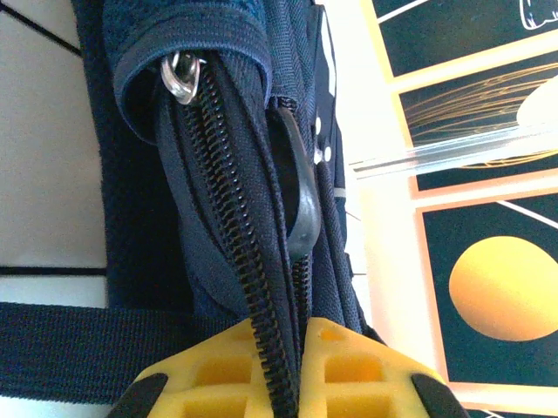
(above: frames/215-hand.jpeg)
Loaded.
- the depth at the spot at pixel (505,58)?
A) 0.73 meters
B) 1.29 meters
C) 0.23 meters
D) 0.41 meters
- D)
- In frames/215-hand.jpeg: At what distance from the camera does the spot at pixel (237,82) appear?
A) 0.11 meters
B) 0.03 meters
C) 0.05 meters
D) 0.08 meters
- D)
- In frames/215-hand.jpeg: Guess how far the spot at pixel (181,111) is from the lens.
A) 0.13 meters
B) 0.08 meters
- B)
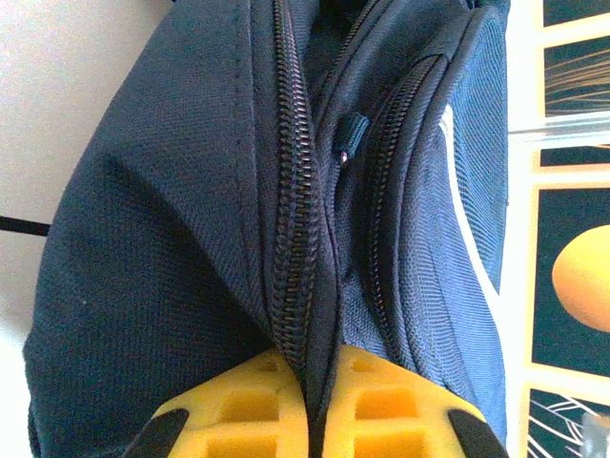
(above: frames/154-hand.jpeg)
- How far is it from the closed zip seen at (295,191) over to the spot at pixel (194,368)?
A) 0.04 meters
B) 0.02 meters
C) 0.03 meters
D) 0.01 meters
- A)
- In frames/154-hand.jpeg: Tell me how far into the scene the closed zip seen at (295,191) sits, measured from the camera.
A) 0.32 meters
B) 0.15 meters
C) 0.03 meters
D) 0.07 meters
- D)
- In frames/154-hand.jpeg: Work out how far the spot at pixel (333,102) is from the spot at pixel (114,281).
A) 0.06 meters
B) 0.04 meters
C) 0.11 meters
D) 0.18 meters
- A)
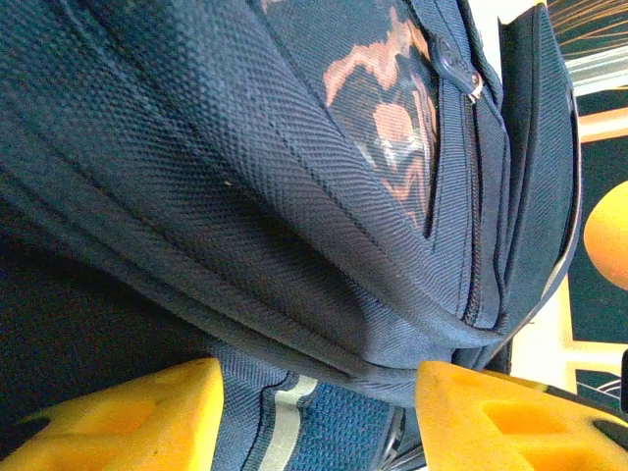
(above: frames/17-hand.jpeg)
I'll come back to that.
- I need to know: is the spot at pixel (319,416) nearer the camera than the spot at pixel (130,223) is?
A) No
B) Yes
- A)
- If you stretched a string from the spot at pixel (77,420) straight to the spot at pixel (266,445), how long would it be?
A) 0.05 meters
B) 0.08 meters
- A)
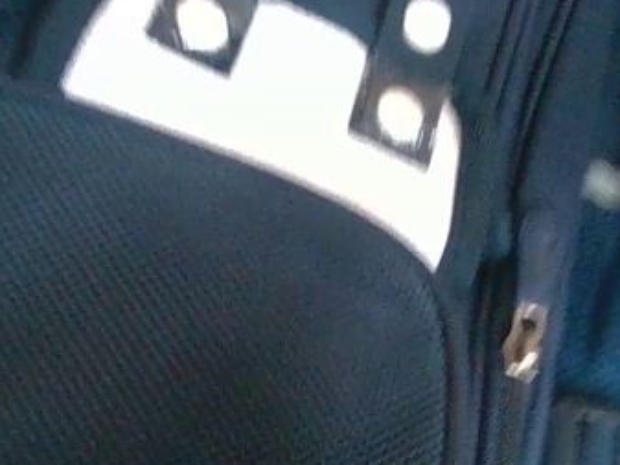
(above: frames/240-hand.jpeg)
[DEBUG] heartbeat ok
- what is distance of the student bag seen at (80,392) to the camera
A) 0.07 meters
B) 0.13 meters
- B)
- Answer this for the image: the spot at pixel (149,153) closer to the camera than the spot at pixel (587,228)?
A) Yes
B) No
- A)
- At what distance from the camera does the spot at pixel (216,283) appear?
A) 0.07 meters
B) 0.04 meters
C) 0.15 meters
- C)
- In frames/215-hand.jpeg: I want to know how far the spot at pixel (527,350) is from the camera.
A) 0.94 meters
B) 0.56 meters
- B)
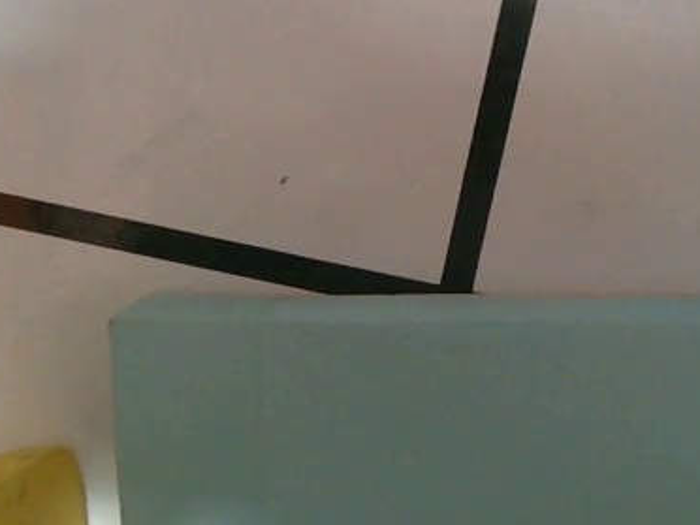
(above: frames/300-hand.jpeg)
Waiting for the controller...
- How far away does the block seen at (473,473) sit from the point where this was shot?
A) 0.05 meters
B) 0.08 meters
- B)
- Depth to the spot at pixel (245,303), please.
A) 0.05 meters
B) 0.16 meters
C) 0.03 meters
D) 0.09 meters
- D)
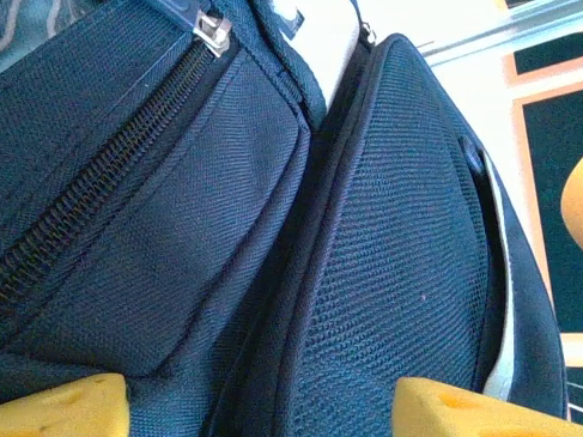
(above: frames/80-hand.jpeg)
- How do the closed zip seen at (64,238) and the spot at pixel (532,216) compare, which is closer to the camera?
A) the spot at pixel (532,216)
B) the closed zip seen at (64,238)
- B)
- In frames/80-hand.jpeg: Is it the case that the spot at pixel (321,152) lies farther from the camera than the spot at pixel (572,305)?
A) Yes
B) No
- B)
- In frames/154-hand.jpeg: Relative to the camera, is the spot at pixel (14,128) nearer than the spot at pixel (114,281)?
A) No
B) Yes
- A)
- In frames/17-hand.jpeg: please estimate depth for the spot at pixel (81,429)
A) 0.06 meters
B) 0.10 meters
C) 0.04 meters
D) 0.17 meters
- A)
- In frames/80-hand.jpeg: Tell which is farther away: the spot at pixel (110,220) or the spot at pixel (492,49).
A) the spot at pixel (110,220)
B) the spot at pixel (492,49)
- B)
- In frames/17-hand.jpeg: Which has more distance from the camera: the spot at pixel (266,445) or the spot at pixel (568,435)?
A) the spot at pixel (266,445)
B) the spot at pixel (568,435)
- A)
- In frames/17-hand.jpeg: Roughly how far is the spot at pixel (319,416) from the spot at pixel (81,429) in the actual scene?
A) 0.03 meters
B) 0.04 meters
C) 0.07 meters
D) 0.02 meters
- C)
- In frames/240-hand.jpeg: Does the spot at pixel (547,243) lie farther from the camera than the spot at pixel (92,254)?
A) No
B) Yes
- B)
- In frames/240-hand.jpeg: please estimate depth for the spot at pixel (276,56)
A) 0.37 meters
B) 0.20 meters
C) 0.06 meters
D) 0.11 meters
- B)
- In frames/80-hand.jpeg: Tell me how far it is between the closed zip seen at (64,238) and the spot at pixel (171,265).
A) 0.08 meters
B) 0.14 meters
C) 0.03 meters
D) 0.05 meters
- C)
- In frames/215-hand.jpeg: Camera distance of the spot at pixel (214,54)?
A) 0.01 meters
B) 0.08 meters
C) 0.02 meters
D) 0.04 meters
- B)
